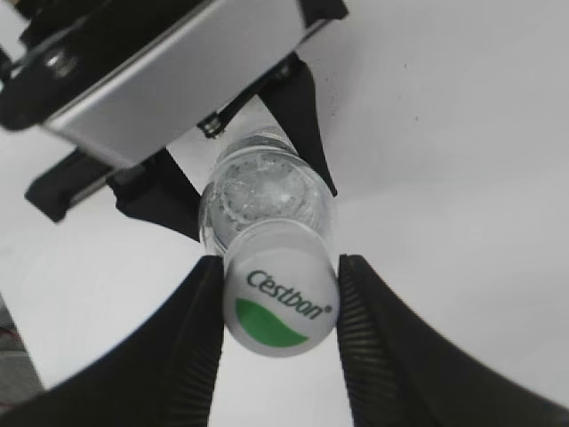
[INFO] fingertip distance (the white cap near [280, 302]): 0.5 in
